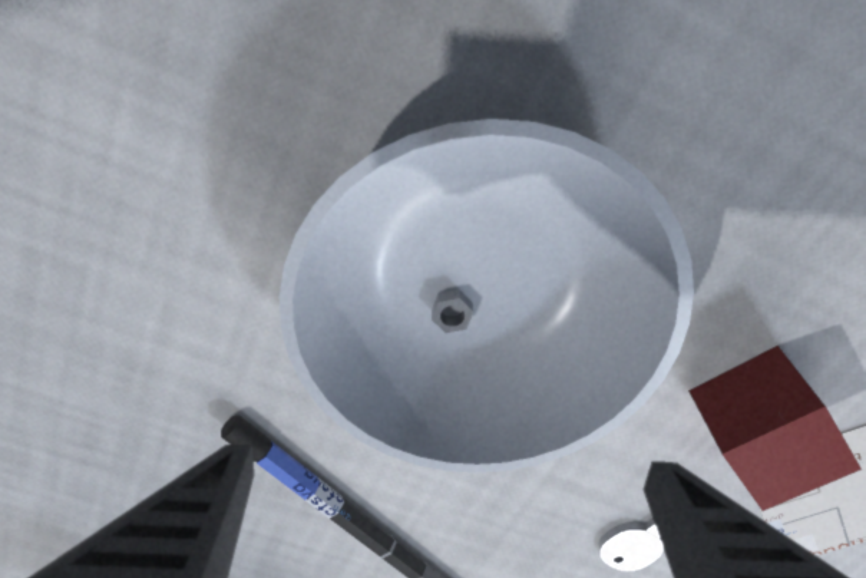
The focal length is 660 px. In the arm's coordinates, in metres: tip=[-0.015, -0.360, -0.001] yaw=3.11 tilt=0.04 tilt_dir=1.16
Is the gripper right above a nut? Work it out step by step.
Nut: at (455, 320)
Spot straight below the gripper: (442, 266)
Offset right in the image ≈ 0.004 m
Offset up in the image ≈ -0.014 m
Image right, in the arm's axes = (cos(yaw), sin(yaw)) = (cos(3.11), sin(3.11)) = (-1.000, 0.032)
Image up, in the arm's axes = (-sin(yaw), cos(yaw)) = (-0.032, -1.000)
Move = offset right × image right + offset up × image up = 0.004 × (-1.000, 0.032) + (-0.014) × (-0.032, -1.000) = (-0.004, 0.014) m
Target = tip + move = (-0.015, -0.360) + (-0.004, 0.014) = (-0.019, -0.346) m
Distance to move = √((-0.004)² + 0.014²) = 0.015 m
Lined up (within 0.02 m)? 0.015 < 0.02, so yes
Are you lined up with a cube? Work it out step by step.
Cube: at (773, 429)
Spot straight below the gripper: (442, 266)
Offset right in the image ≈ 0.085 m
Offset up in the image ≈ -0.028 m
Image right, in the arm's axes = (cos(yaw), sin(yaw)) = (cos(3.11), sin(3.11)) = (-1.000, 0.032)
Image up, in the arm's axes = (-sin(yaw), cos(yaw)) = (-0.032, -1.000)
Move = offset right × image right + offset up × image up = 0.085 × (-1.000, 0.032) + (-0.028) × (-0.032, -1.000) = (-0.084, 0.031) m
Target = tip + move = (-0.015, -0.360) + (-0.084, 0.031) = (-0.099, -0.329) m
Distance to move = √((-0.084)² + 0.031²) = 0.090 m
Lined up (within 0.02 m)? 0.090 ≥ 0.02, so no
